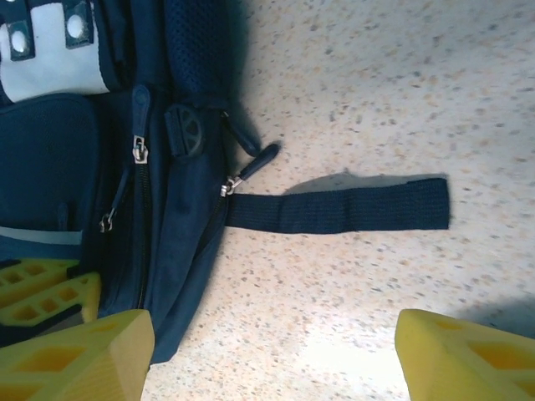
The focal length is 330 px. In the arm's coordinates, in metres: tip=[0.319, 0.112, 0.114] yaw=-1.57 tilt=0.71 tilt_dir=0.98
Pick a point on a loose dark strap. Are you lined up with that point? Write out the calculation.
Loose dark strap: pixel (343, 209)
Where the gripper would land if lowered straight down: (383, 253)
Offset right in the image ~ -0.023 m
Offset up in the image ~ 0.023 m
Image right, in the arm's axes = (cos(yaw), sin(yaw)) = (cos(-1.57), sin(-1.57)) = (0.001, -1.000)
Image up, in the arm's axes = (-sin(yaw), cos(yaw)) = (1.000, 0.001)
Move = offset right * image right + offset up * image up = -0.023 * (0.001, -1.000) + 0.023 * (1.000, 0.001) = (0.023, 0.023) m
New position = tip + move = (0.319, 0.112) + (0.023, 0.023) = (0.342, 0.135) m
Length of the move = sqrt(0.023**2 + 0.023**2) = 0.033 m
Lined up (within 0.02 m)? 0.033 >= 0.02, so no
